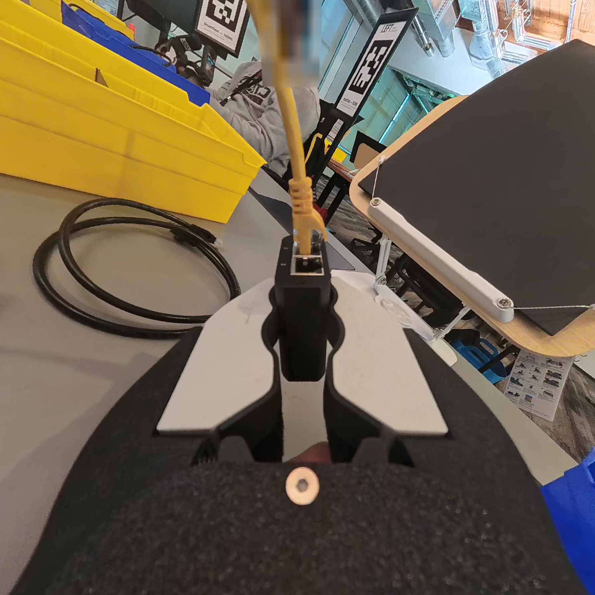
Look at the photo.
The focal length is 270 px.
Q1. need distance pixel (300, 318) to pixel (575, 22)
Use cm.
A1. 601.3 cm

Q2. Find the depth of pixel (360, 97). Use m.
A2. 0.884 m

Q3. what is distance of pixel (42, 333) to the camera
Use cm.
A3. 15.9 cm

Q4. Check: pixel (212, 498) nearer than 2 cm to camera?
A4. no

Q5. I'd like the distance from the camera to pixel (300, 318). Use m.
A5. 0.104 m

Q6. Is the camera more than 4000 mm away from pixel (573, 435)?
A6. no

